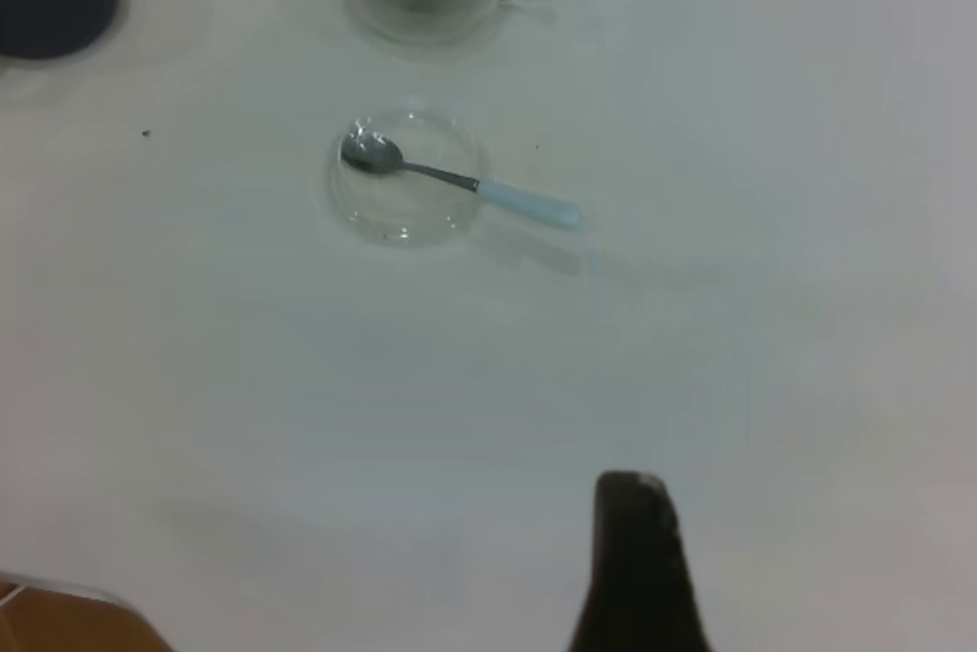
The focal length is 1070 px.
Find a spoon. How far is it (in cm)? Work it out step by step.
Location: (369, 152)
Edge pixels: (341, 142), (581, 222)
Size in the image = sqrt((581 - 341)**2 + (222 - 142)**2) = 253 px
Real size ~ 13.6 cm
Distance = focal length * real size / size in the image = 1070 * 13.6 / 253 = 57.5 cm
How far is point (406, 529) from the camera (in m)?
0.472
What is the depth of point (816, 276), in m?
0.544
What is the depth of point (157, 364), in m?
0.512
